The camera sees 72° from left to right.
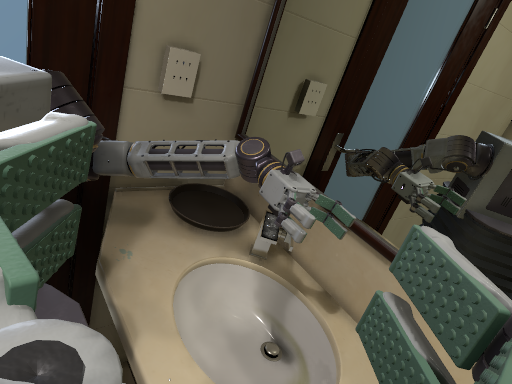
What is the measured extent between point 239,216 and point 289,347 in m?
0.415

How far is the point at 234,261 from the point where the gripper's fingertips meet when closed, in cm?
82.8

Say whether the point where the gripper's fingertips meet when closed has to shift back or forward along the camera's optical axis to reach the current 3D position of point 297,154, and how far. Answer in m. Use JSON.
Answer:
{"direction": "forward", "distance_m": 0.501}

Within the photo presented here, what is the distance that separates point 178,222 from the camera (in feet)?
3.284

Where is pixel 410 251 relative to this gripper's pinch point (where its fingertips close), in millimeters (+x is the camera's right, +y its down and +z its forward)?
(59, 4, -4)

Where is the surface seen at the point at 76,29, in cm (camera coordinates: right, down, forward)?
(-39.9, -36.1, 78.5)

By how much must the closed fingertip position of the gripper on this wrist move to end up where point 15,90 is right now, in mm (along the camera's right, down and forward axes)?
(-197, -102, 169)

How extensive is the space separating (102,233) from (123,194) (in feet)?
0.501

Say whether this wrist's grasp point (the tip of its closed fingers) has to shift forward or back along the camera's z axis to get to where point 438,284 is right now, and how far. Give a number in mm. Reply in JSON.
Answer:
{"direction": "back", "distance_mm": 22}

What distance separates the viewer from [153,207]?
1029 mm

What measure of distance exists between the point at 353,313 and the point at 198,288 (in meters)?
0.389

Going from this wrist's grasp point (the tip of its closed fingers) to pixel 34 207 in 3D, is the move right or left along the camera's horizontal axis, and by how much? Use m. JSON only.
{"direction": "left", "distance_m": 0.050}

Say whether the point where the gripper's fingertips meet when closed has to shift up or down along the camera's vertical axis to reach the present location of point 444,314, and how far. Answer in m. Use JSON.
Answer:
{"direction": "down", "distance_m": 0.018}

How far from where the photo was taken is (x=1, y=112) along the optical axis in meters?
0.291

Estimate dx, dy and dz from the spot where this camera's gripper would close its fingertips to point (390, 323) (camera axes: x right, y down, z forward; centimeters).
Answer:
(5.2, 2.9, -0.5)

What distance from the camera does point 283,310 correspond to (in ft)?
3.047

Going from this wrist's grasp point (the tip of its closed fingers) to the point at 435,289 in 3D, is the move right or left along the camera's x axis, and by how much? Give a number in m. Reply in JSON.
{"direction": "right", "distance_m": 0.059}

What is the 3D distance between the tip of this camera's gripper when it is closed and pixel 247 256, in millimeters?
846

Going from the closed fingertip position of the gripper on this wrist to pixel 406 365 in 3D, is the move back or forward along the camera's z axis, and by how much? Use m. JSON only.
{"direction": "back", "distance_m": 0.018}

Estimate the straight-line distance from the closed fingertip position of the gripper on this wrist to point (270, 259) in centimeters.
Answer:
86.9
